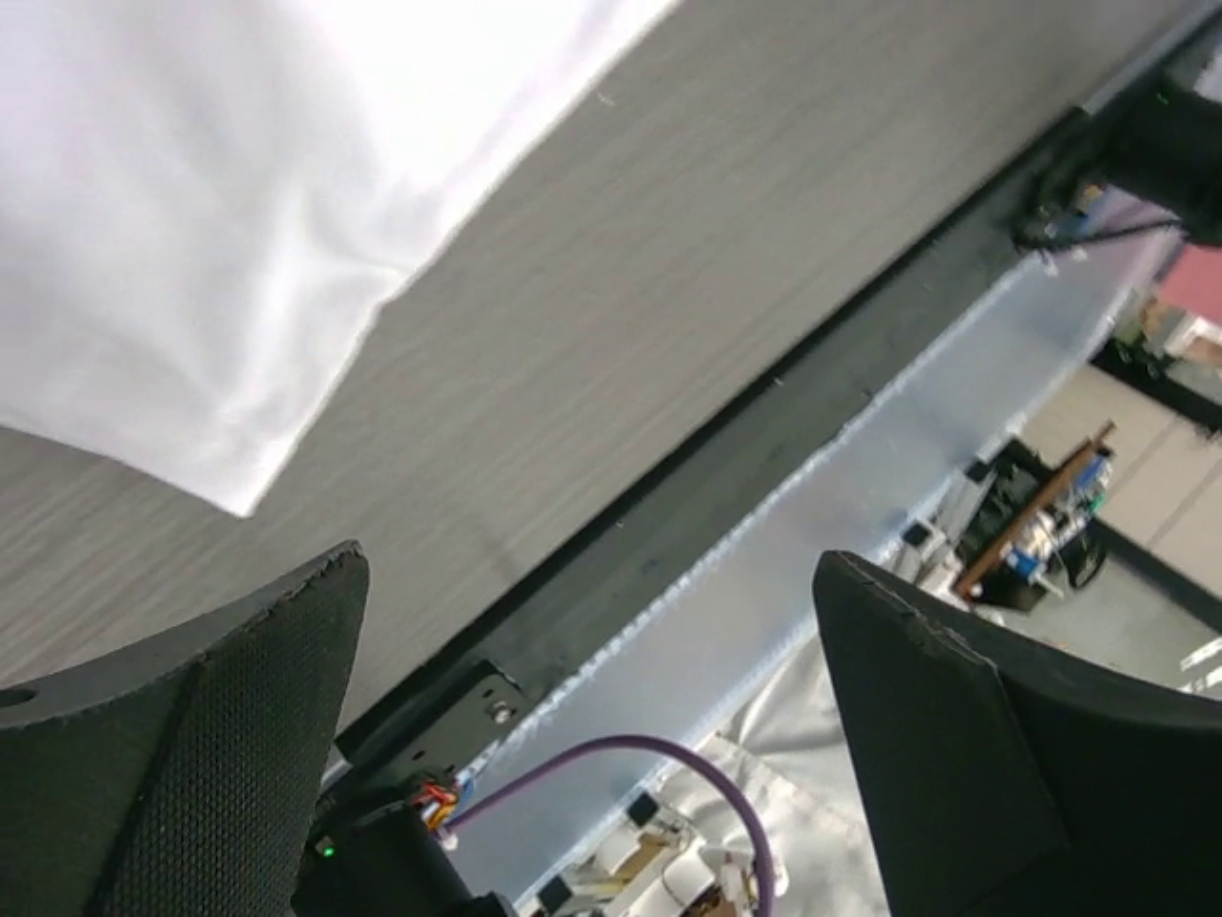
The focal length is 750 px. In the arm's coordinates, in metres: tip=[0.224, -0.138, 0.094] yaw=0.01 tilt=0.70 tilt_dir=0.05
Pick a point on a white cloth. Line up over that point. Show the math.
White cloth: pixel (231, 172)
Going straight down, the gripper lands at: (382, 344)
Offset right in the image: about -0.020 m
Offset up in the image: about 0.055 m
Image right, in the arm's axes = (cos(yaw), sin(yaw)) = (cos(0.01), sin(0.01)) = (1.000, 0.010)
Image up, in the arm's axes = (-sin(yaw), cos(yaw)) = (-0.010, 1.000)
Move = offset right * image right + offset up * image up = -0.020 * (1.000, 0.010) + 0.055 * (-0.010, 1.000) = (-0.021, 0.055) m
Goal = tip + move = (0.224, -0.138) + (-0.021, 0.055) = (0.203, -0.083) m
Distance to move = sqrt((-0.021)^2 + 0.055^2) = 0.059 m
Lined up before the move (within 0.02 m)? 0.059 >= 0.02, so no
